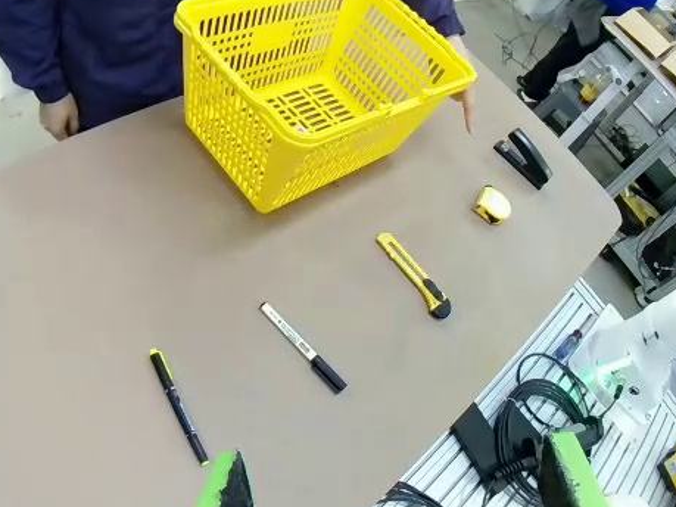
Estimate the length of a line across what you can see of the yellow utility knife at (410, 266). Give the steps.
True span ≈ 14.1 cm
Edges: (386, 233), (445, 315)
Span in the image = √((445 - 386)² + (315 - 233)²) = 101 px
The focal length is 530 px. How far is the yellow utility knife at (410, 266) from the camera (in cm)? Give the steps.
Depth = focal length × true span / span in the image = 530 × 14.1 / 101 = 74.0 cm
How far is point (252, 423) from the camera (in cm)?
55.1
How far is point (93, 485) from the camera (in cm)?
45.4
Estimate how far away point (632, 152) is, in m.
2.800
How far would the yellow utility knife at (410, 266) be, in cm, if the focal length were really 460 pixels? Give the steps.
Depth = focal length × true span / span in the image = 460 × 14.1 / 101 = 64.2 cm
